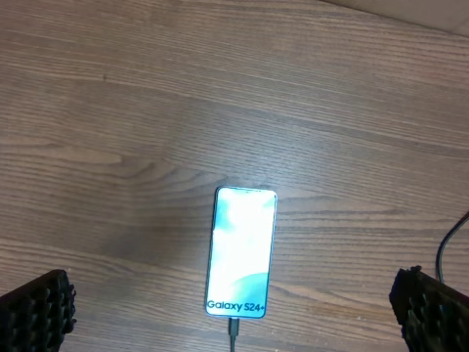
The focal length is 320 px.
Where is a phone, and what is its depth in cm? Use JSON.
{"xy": [244, 210], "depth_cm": 39.2}
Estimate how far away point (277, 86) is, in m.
0.412
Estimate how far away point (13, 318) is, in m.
0.071
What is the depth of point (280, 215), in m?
0.405
